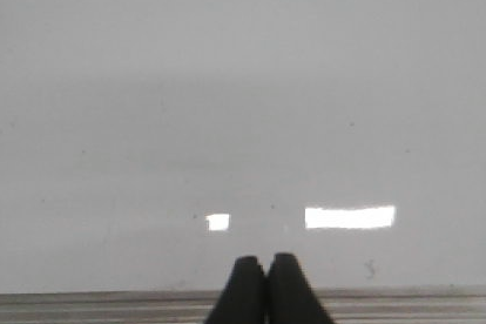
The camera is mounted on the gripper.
fingertip-to-ledge at pixel (472, 317) distance	7.3 centimetres
